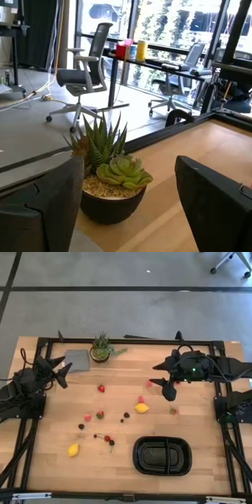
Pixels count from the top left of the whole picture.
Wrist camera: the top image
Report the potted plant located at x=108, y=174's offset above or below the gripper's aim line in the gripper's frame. 4.2 inches down
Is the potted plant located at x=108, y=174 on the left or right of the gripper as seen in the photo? left
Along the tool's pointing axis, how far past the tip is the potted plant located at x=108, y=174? 6.6 inches
